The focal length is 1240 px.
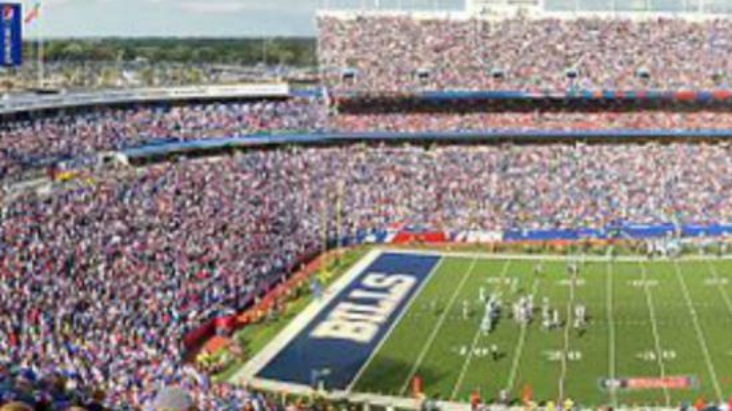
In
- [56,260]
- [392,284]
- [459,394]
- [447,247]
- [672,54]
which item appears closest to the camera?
[459,394]

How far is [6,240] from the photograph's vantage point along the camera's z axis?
3526 cm

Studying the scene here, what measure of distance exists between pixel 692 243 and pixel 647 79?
17.4 meters

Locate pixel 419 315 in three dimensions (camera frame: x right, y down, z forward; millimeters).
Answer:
(1628, 3350, 37768)

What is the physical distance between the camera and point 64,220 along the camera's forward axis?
129 ft

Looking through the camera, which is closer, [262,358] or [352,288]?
[262,358]

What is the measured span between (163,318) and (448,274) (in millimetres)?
13021

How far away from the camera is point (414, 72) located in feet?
210

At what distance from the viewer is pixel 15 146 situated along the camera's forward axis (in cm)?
4572

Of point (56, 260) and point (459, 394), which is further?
point (56, 260)

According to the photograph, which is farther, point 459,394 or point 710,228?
point 710,228

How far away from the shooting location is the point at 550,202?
54663 millimetres

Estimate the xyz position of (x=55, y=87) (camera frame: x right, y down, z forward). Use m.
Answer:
(-16.56, -6.30, 67.74)

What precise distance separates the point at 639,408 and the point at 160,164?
28.9 m

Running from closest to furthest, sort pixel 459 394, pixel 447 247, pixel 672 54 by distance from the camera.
pixel 459 394
pixel 447 247
pixel 672 54

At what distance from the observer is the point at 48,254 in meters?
35.7

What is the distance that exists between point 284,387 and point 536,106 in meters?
36.2

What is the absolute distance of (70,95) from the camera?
5409cm

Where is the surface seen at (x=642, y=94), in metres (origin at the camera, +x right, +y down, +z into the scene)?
(14.12, -5.71, 62.95)

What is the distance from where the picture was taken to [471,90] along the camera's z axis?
63263 mm

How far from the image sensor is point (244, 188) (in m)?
51.4

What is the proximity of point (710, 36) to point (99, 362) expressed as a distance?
49001mm

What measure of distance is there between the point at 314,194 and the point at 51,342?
2562 centimetres
